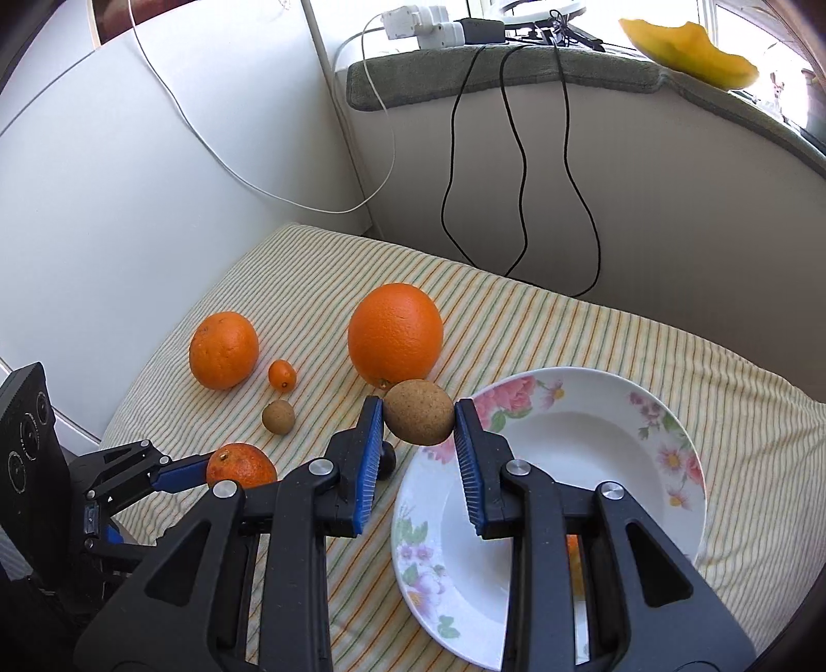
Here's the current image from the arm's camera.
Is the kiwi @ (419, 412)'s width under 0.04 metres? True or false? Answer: true
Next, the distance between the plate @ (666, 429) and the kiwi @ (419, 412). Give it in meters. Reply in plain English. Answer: I'd say 0.149 metres.
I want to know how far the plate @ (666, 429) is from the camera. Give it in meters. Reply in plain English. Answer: Roughly 0.133 metres.
